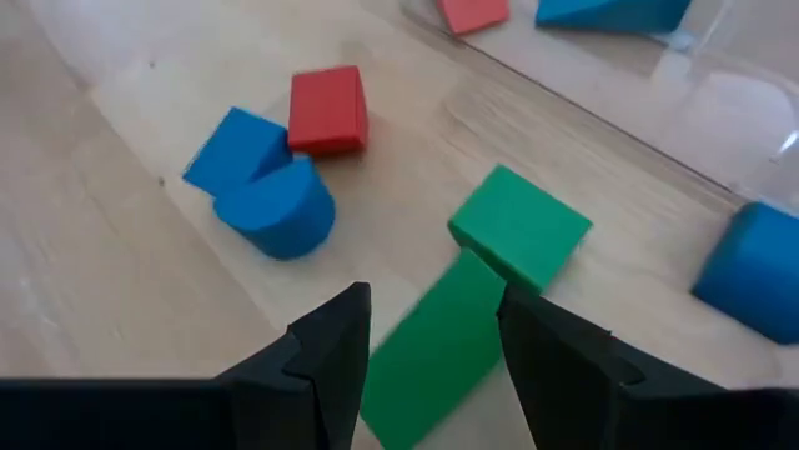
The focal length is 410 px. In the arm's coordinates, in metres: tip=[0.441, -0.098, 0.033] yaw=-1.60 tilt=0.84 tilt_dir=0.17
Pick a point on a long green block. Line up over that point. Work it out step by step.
Long green block: pixel (436, 338)
Going straight down, the gripper lands at: (451, 314)
Error right in the image ≈ -0.006 m
Error up in the image ≈ -0.007 m
Image right, in the arm's axes = (cos(yaw), sin(yaw)) = (cos(-1.60), sin(-1.60)) = (-0.029, -1.000)
Image up, in the arm's axes = (-sin(yaw), cos(yaw)) = (1.000, -0.029)
Move = error right · image right + error up · image up = -0.006 · (-0.029, -1.000) + (-0.007) · (1.000, -0.029) = (-0.007, 0.006) m
New position = tip + move = (0.441, -0.098) + (-0.007, 0.006) = (0.434, -0.092) m
Distance to move = √((-0.007)² + 0.006²) = 0.009 m
Lined up to begin with (within 0.02 m)? 0.009 < 0.02, so yes
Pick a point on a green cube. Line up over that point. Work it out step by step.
Green cube: pixel (518, 230)
Going straight down, the gripper lands at: (451, 314)
Error right in the image ≈ 0.023 m
Error up in the image ≈ 0.026 m
Image right, in the arm's axes = (cos(yaw), sin(yaw)) = (cos(-1.60), sin(-1.60)) = (-0.029, -1.000)
Image up, in the arm's axes = (-sin(yaw), cos(yaw)) = (1.000, -0.029)
Move = error right · image right + error up · image up = 0.023 · (-0.029, -1.000) + 0.026 · (1.000, -0.029) = (0.025, -0.024) m
New position = tip + move = (0.441, -0.098) + (0.025, -0.024) = (0.466, -0.122) m
Distance to move = √(0.025² + (-0.024)²) = 0.035 m
Lined up to begin with (within 0.02 m)? 0.035 ≥ 0.02, so no
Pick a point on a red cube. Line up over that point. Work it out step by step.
Red cube: pixel (327, 111)
Going straight down, the gripper lands at: (451, 314)
Error right in the image ≈ -0.046 m
Error up in the image ≈ 0.084 m
Image right, in the arm's axes = (cos(yaw), sin(yaw)) = (cos(-1.60), sin(-1.60)) = (-0.029, -1.000)
Image up, in the arm's axes = (-sin(yaw), cos(yaw)) = (1.000, -0.029)
Move = error right · image right + error up · image up = -0.046 · (-0.029, -1.000) + 0.084 · (1.000, -0.029) = (0.085, 0.044) m
New position = tip + move = (0.441, -0.098) + (0.085, 0.044) = (0.526, -0.054) m
Distance to move = √(0.085² + 0.044²) = 0.096 m
Lined up to begin with (within 0.02 m)? 0.096 ≥ 0.02, so no
